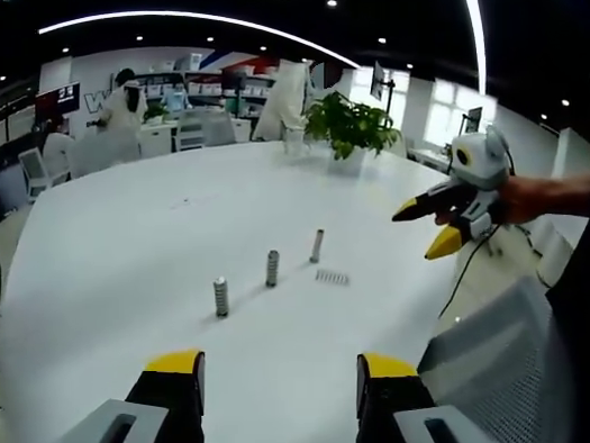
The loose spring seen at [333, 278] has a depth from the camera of 36.5 centimetres.
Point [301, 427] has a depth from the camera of 15.9 centimetres.
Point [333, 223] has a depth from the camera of 54.0 centimetres.
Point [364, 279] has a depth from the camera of 37.2 centimetres.
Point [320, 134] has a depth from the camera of 94.5 centimetres.
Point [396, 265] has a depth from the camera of 41.7 centimetres.
